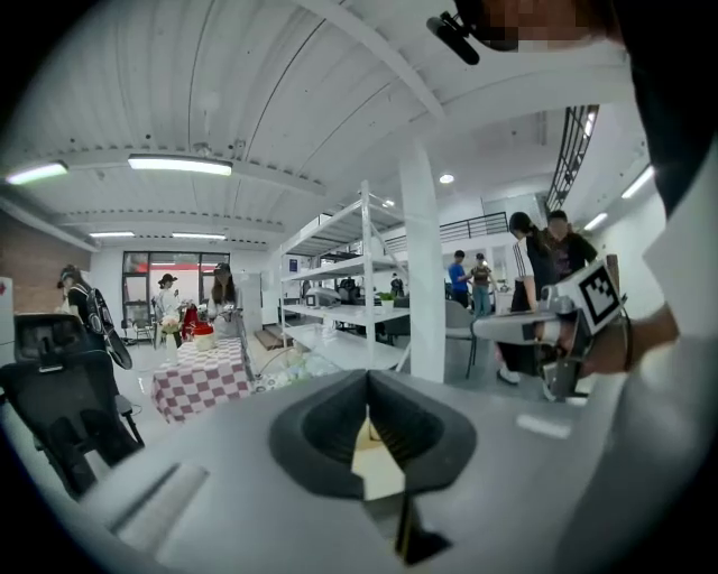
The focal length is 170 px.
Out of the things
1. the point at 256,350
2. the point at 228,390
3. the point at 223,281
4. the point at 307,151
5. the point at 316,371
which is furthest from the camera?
the point at 256,350

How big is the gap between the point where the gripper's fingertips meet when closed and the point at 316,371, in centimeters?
43.7

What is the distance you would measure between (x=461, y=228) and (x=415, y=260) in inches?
258.85

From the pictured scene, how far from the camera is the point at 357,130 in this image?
143.3cm

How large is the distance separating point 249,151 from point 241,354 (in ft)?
7.347

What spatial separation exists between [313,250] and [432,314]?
78.08 inches

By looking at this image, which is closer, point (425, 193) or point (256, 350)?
point (425, 193)

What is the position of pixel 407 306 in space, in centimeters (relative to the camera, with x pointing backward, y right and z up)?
(-168.2, 43.4, -20.4)

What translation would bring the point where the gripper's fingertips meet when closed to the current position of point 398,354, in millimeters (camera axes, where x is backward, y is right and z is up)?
(-1399, 308, -590)

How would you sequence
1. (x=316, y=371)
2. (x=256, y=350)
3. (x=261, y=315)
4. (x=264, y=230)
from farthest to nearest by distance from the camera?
1. (x=261, y=315)
2. (x=264, y=230)
3. (x=256, y=350)
4. (x=316, y=371)

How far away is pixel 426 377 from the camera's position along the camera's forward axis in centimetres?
127.4

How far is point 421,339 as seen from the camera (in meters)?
1.324

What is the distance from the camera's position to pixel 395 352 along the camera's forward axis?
5.150ft

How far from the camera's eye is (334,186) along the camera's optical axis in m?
2.298

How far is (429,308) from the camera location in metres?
1.289

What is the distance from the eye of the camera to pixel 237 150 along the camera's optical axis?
1392mm

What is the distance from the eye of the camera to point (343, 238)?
202.5 cm

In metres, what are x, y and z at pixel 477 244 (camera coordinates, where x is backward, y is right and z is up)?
(-5.872, 4.430, 1.653)

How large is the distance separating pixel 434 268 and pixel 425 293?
216 mm

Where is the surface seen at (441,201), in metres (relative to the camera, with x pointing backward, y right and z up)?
(-6.891, 3.496, 3.931)

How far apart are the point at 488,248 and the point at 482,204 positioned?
2065mm

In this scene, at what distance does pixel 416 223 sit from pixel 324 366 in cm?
128.1

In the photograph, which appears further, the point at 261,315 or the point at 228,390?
the point at 261,315

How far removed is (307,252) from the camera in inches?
103.70

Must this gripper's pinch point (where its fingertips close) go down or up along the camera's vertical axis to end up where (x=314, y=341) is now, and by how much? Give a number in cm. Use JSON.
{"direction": "down", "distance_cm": 62.6}

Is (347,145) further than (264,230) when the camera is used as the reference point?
No

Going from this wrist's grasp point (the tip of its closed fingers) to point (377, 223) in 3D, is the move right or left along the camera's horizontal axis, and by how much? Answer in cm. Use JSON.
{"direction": "right", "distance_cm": 11.4}
